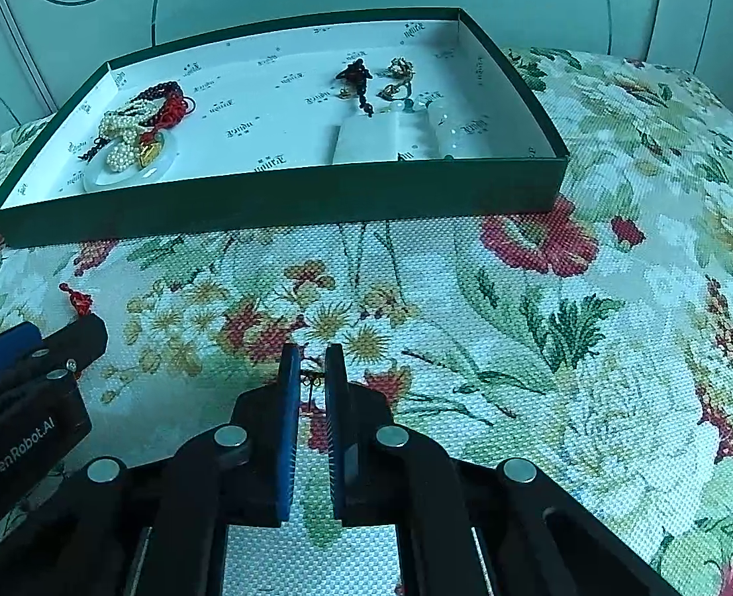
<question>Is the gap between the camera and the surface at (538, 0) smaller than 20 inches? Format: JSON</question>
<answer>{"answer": true}</answer>
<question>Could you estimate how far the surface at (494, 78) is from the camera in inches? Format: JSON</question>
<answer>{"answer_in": 9.2}</answer>
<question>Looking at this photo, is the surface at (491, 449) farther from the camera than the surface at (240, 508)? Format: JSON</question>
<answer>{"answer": true}</answer>
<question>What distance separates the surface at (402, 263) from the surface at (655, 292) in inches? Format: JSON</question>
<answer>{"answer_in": 5.0}</answer>
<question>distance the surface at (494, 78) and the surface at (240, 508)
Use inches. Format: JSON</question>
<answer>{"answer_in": 10.6}</answer>
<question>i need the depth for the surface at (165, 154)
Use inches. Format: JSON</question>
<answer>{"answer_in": 8.6}</answer>
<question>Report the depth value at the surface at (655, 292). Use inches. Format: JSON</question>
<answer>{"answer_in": 6.4}</answer>
